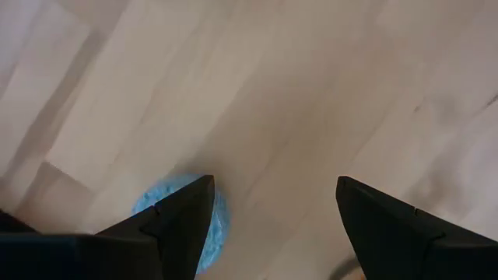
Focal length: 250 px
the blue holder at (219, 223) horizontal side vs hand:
Left.
